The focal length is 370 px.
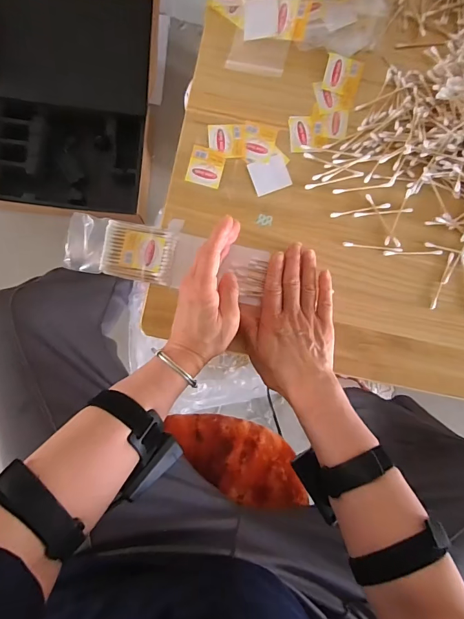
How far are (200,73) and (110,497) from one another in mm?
465

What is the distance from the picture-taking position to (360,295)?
0.443 metres

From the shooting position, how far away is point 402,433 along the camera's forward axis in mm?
641

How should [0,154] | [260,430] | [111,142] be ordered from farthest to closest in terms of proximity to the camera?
1. [0,154]
2. [111,142]
3. [260,430]

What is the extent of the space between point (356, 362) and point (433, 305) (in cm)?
12.0

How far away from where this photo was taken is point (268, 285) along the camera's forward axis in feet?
1.384

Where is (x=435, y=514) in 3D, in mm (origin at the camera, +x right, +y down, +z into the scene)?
(267, 270, 483)

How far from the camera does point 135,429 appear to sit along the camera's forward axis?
0.325 metres

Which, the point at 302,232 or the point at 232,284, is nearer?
the point at 232,284

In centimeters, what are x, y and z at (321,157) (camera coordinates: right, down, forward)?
(10.8, -18.4, 44.4)

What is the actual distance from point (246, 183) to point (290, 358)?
8.47 inches

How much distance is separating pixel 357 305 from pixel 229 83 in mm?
307

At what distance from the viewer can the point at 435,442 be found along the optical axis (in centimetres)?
59.4

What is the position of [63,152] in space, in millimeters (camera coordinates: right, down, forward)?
(-459, -429, 1003)

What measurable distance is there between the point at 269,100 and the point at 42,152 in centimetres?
81.3

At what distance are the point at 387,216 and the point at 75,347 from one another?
425mm

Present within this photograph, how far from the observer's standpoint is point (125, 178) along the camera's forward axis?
954 mm

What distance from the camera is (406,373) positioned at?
43.9 cm

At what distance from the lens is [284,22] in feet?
1.397

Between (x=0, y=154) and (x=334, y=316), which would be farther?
(x=0, y=154)

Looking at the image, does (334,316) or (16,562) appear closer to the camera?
(16,562)

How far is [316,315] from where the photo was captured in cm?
41.8

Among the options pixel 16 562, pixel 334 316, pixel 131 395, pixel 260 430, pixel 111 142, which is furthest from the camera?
pixel 111 142
